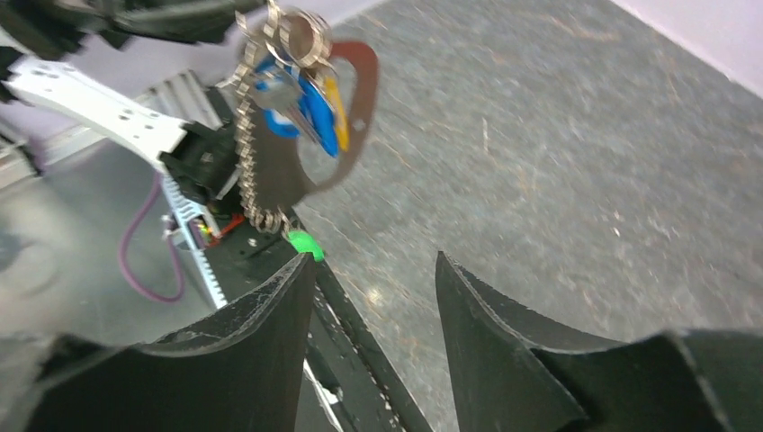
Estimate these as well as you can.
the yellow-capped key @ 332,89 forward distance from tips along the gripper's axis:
4 in
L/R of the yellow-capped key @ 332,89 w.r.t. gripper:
Left
